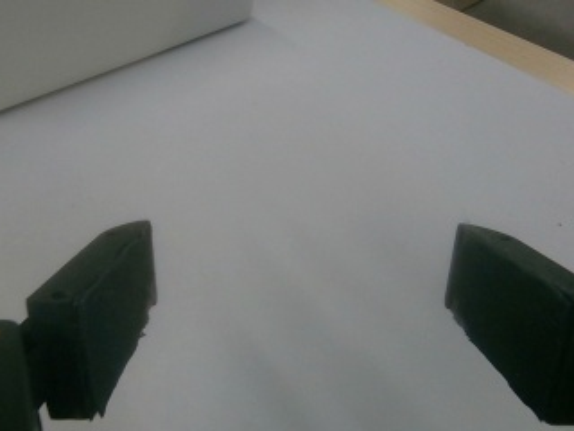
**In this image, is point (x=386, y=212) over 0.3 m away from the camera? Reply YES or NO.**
NO

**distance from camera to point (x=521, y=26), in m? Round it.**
1.78 m

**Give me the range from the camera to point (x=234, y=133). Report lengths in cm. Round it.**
28 cm

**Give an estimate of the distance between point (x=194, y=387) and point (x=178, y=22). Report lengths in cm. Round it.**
29 cm

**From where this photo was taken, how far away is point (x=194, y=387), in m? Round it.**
0.18 m

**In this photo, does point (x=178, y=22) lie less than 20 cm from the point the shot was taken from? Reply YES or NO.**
NO

